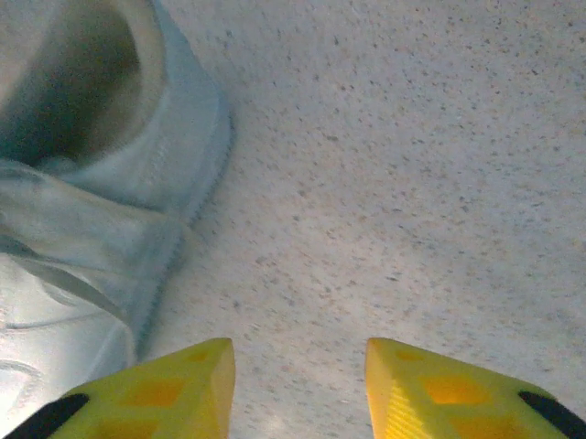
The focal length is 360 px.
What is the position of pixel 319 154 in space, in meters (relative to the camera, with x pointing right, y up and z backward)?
(0.017, 0.047, -0.245)

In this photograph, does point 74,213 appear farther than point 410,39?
No

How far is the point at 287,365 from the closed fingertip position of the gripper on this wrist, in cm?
14.2

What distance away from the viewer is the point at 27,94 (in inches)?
6.07

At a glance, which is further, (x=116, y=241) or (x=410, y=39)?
(x=410, y=39)

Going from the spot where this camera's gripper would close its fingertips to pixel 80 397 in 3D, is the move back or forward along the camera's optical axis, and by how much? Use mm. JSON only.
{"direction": "back", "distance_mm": 30}

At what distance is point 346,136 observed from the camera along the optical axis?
248 mm

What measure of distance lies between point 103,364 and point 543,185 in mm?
301

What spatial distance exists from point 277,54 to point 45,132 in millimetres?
160

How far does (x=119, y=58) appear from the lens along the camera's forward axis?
0.536 ft

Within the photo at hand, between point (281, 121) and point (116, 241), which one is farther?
point (281, 121)

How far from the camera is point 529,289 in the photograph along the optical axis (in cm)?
23.4

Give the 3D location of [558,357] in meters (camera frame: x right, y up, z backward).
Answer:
(0.170, -0.086, -0.228)

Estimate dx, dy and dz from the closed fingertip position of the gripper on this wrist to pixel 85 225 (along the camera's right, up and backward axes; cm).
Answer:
(-9.0, 3.4, -5.9)

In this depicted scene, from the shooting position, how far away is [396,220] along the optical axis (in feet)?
0.786

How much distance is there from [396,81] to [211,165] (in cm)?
14.4

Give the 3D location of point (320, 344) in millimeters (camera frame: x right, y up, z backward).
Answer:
(16, -77, -226)

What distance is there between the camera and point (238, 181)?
0.241 m

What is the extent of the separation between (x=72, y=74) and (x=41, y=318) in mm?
115

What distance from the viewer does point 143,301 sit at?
0.213 m

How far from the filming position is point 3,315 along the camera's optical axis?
0.158 m

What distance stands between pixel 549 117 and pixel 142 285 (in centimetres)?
29.6

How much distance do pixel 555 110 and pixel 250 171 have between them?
22.2 cm

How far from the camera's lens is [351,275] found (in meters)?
0.233

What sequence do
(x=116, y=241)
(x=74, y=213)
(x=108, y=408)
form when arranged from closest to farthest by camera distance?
(x=108, y=408), (x=74, y=213), (x=116, y=241)

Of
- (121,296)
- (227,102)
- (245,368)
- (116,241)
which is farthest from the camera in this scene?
(227,102)

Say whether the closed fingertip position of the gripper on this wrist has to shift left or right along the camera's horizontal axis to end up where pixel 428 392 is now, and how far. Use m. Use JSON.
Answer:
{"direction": "right", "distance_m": 0.025}
